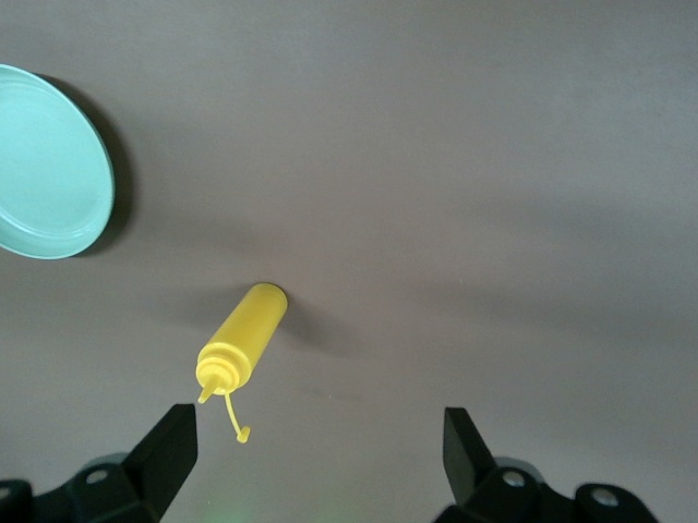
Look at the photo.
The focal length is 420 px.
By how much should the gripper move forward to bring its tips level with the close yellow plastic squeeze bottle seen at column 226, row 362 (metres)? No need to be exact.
0.17 m
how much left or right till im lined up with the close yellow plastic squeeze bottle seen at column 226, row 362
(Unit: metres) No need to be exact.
0.09 m to the left
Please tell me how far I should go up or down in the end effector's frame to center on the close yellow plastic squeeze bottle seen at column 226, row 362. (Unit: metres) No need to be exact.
0.04 m down
